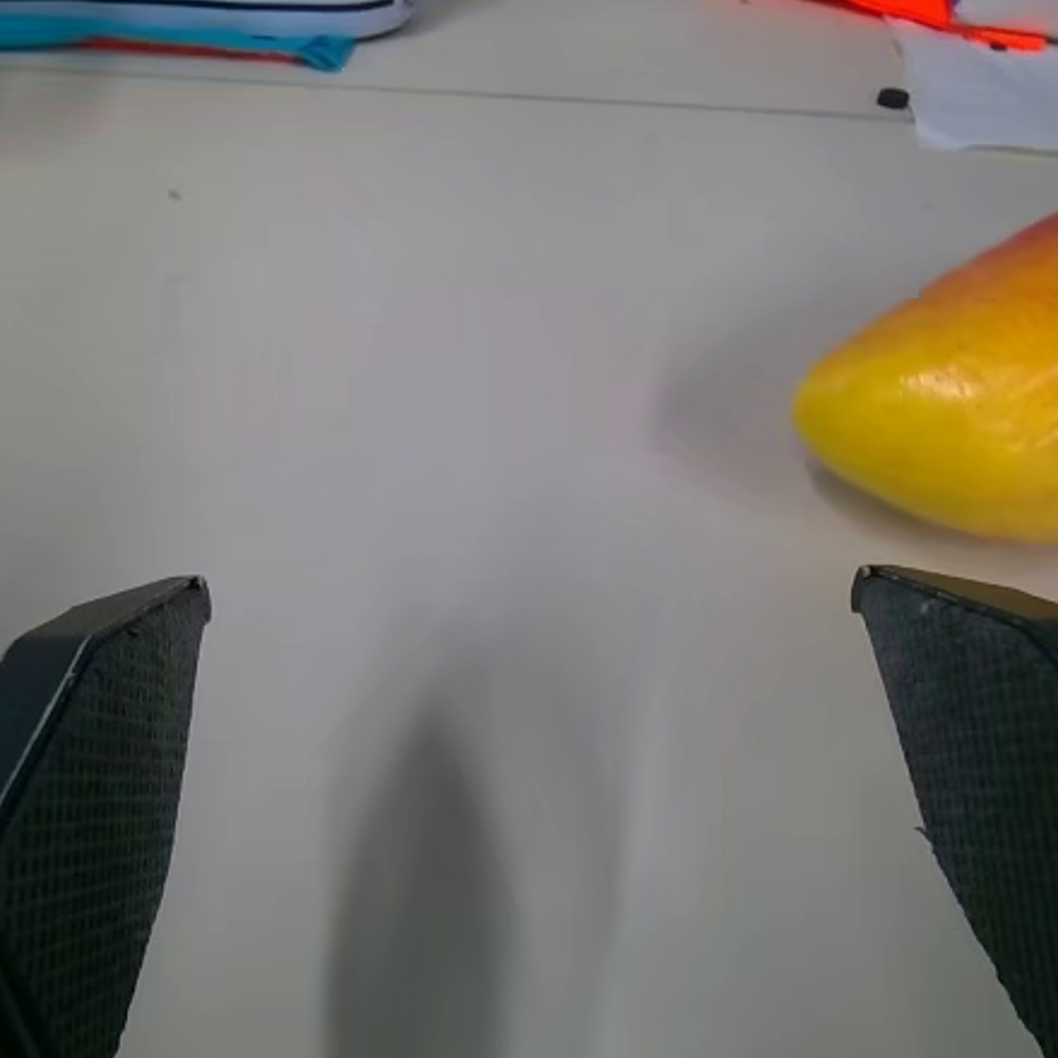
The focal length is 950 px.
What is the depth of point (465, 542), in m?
0.172
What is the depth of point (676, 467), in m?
0.187
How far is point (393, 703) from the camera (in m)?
0.147
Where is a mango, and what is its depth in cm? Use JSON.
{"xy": [1037, 400], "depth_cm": 15.0}
